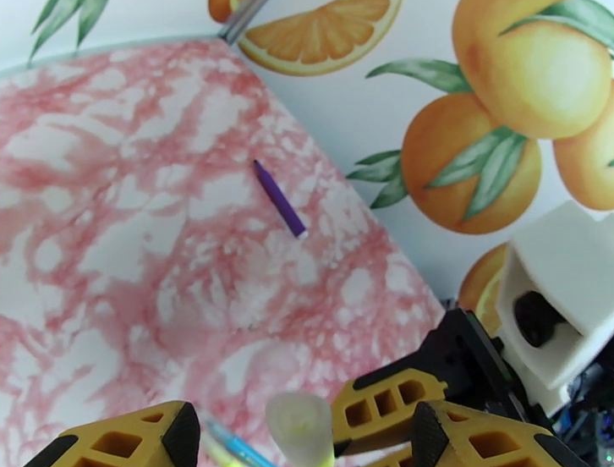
- the lone purple pen at <279, 199> distance from viewpoint: 45.7 centimetres
- nearest pick (the point at <399, 457>, the point at <352, 398>): the point at <399, 457>
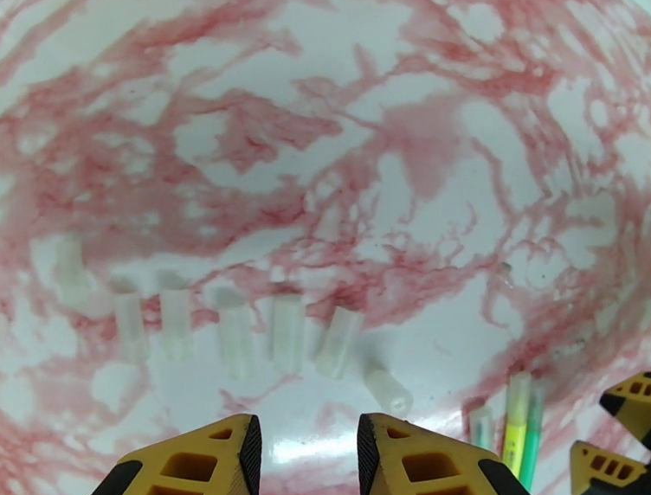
- the point at <89, 400> distance from viewpoint: 16.6 centimetres
- nearest pick (the point at <594, 165>, the loose caps at <231, 331>): the loose caps at <231, 331>
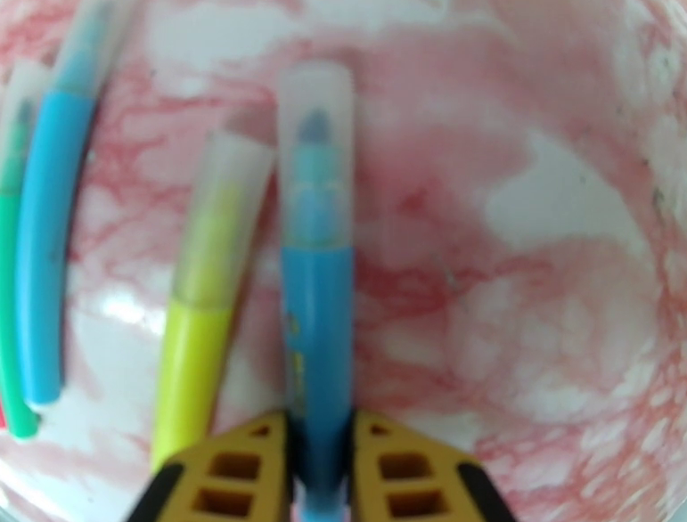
- the pink marbled counter at <522, 257> distance from viewpoint: 8.7 centimetres
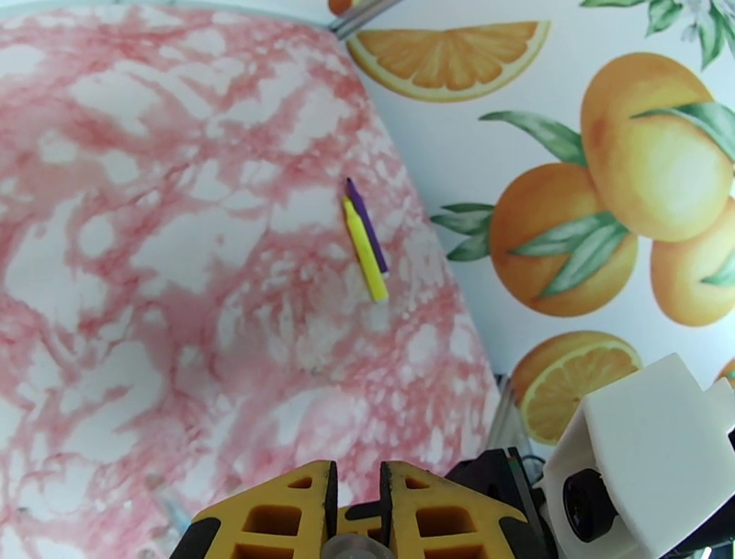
- the yellow pen at <366, 250> distance from viewpoint: 41.8 centimetres
